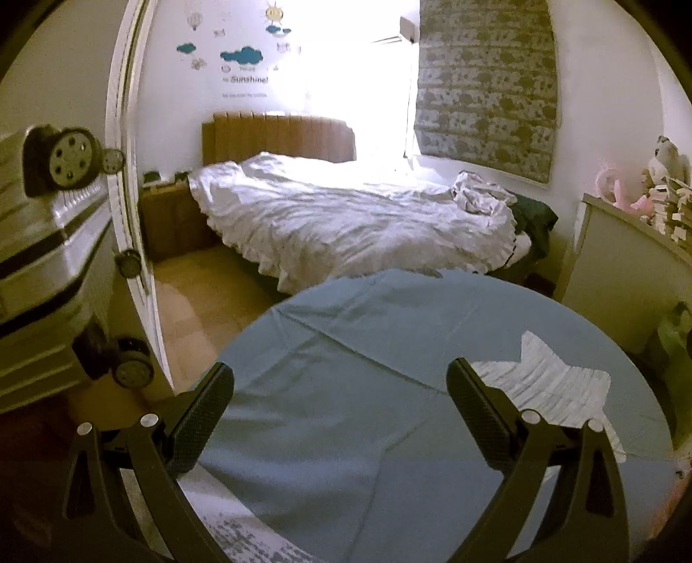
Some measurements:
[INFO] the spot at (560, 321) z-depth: 292 mm
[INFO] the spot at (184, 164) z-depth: 1723 mm
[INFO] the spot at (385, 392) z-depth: 204 mm
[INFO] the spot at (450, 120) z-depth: 1683 mm
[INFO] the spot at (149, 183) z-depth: 1536 mm
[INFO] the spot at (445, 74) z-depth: 1522 mm
